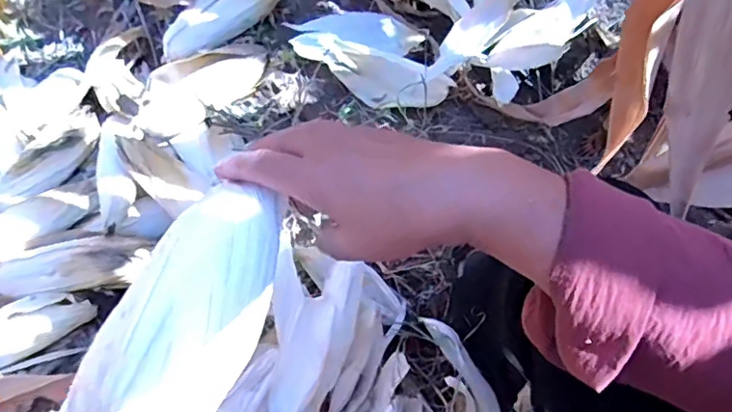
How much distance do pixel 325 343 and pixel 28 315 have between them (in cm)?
39.6

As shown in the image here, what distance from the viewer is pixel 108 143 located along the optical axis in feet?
2.806

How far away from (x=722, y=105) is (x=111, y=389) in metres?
0.419

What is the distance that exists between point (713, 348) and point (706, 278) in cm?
3.5

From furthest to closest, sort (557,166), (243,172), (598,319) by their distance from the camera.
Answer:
(557,166)
(243,172)
(598,319)

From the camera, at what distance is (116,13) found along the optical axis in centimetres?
100.5

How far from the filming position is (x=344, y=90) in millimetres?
921

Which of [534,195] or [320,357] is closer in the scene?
[534,195]

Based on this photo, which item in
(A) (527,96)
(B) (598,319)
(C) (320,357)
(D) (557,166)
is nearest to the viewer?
(B) (598,319)

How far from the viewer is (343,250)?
32.3cm

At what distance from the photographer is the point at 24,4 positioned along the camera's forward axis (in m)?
1.087

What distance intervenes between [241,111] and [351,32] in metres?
0.229

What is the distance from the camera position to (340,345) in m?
0.738

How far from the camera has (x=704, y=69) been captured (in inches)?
14.22

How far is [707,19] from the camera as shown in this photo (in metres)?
0.342

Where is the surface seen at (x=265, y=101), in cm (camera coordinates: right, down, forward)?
(-15.1, -16.0, 89.7)

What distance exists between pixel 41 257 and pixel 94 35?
1.400 feet

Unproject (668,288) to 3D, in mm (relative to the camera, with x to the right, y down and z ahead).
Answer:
(153, 42, 266)

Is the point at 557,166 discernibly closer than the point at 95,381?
No

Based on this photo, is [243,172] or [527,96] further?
[527,96]

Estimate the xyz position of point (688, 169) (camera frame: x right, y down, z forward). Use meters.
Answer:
(0.242, -0.027, 0.396)

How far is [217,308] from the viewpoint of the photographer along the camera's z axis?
29.8 centimetres

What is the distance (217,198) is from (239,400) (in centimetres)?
51.7
